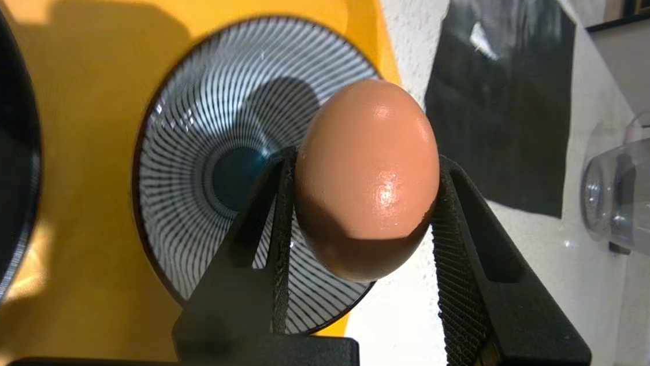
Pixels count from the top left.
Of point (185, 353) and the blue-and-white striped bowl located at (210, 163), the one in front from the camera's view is point (185, 353).
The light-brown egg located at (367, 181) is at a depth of 10 cm.
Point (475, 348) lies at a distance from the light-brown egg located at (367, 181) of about 5 cm.
